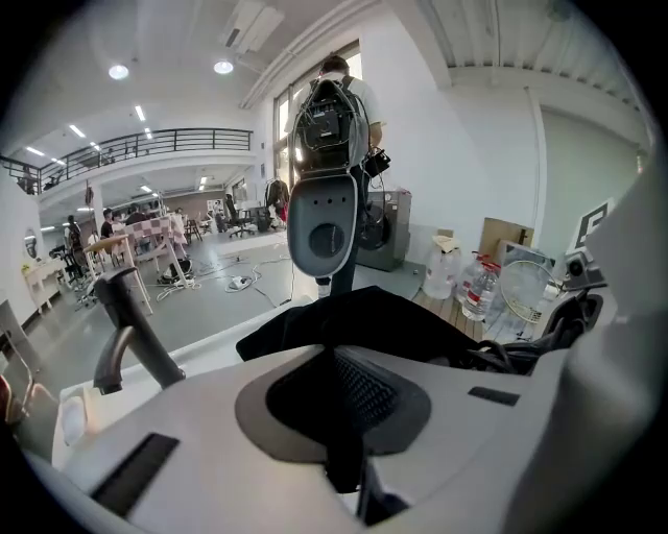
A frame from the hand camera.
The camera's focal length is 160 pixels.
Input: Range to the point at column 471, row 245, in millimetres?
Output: 1580 millimetres
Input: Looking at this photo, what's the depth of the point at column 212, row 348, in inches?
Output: 8.6 inches
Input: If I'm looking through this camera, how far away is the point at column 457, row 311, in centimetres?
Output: 126.6 centimetres
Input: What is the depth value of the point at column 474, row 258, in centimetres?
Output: 132.0 centimetres
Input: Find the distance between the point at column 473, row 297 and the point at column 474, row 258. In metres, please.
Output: 0.472 metres
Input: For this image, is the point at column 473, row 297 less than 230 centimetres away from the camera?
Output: yes
